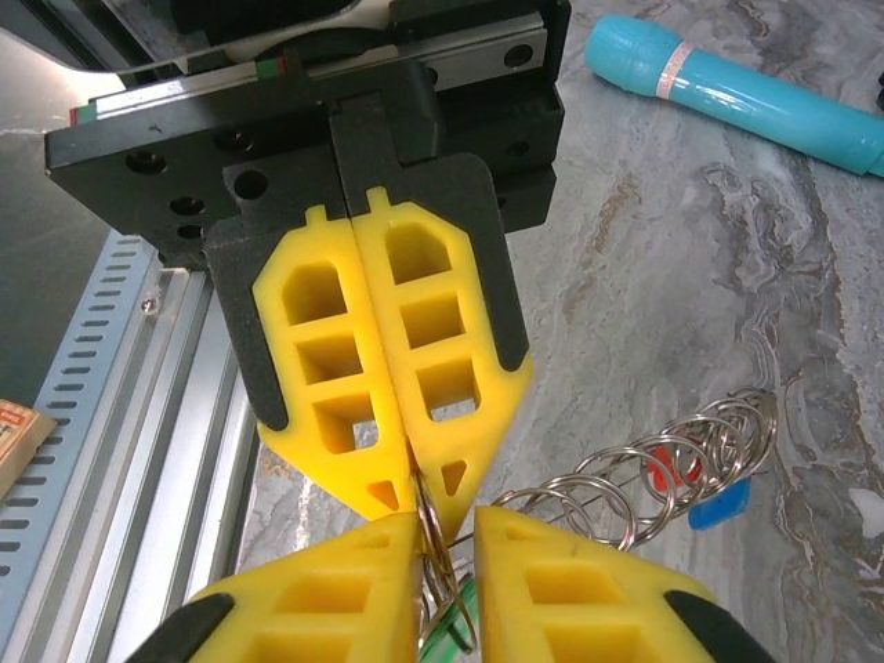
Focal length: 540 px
Query: If the hand sits mid-frame, which side of it, right or left, has more room to spare because of the teal tube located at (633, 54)?
Result: left
Query: To slide the metal strip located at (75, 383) toward the teal tube, which way should I push it, right or left, from the camera's view?
Result: right
Query: Scrolling through this picture from its upper end, which of the metal strip or the teal tube do you come across first?
Result: the teal tube
Query: Counting pixel columns from the left edge, does the metal strip come after the middle column?
Result: no
